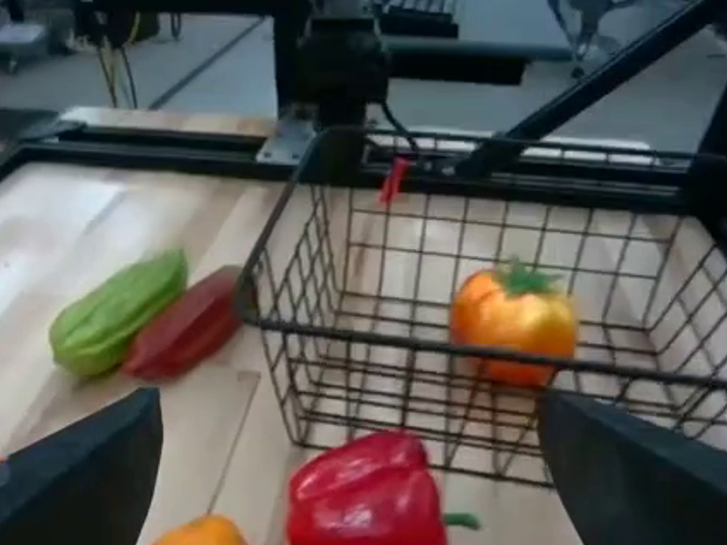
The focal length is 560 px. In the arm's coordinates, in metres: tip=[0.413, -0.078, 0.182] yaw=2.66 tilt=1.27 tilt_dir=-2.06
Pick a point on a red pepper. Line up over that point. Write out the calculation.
Red pepper: at (370, 514)
Where the gripper would land: below the image
Gap right in the image ≈ 0.020 m
Gap up in the image ≈ 0.061 m
Image right, in the arm's axes = (cos(yaw), sin(yaw)) = (cos(2.66), sin(2.66)) = (-0.886, 0.463)
Image up, in the arm's axes = (-sin(yaw), cos(yaw)) = (-0.463, -0.886)
Move = gap right * image right + gap up * image up = 0.020 * (-0.886, 0.463) + 0.061 * (-0.463, -0.886) = (-0.046, -0.045) m
Goal = tip + move = (0.413, -0.078) + (-0.046, -0.045) = (0.367, -0.123) m
Length of the move = sqrt((-0.046)^2 + (-0.045)^2) = 0.064 m
Lined up before moving (within 0.02 m)? 0.064 >= 0.02, so no
